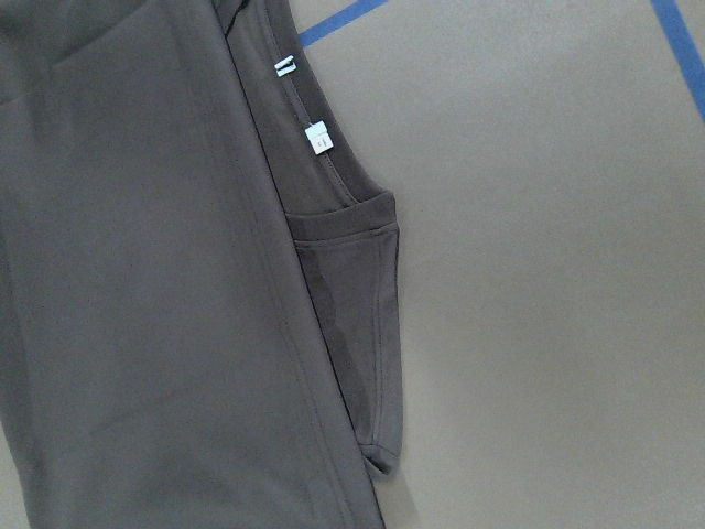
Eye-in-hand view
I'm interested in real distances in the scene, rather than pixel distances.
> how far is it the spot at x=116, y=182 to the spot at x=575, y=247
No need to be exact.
About 32 centimetres
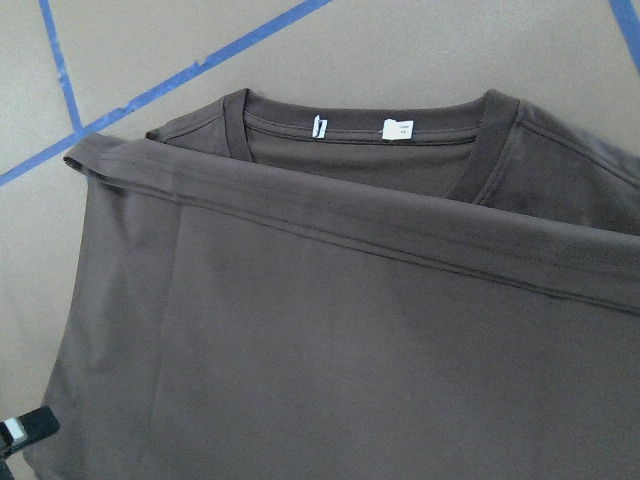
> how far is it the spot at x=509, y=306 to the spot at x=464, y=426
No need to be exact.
About 8 centimetres
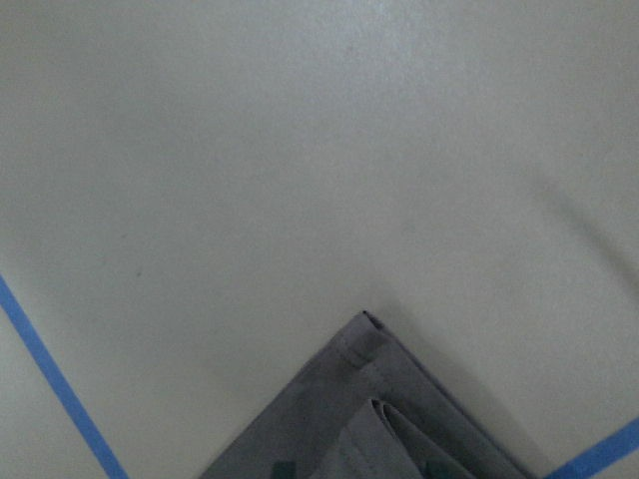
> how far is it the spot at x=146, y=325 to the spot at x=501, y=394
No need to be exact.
About 17 centimetres
